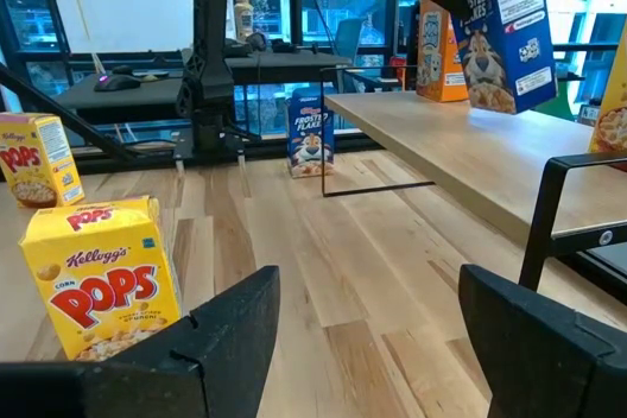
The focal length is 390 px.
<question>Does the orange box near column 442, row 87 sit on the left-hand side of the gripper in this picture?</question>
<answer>Nope</answer>
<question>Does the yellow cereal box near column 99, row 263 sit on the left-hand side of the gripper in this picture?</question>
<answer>Yep</answer>
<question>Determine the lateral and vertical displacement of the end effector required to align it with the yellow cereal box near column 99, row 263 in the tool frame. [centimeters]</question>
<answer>Left by 15.9 cm, then down by 5.6 cm</answer>
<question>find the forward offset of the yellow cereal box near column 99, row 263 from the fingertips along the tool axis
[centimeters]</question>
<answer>Approx. 11.4 cm</answer>
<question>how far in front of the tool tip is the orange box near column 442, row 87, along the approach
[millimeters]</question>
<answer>Approx. 384 mm</answer>
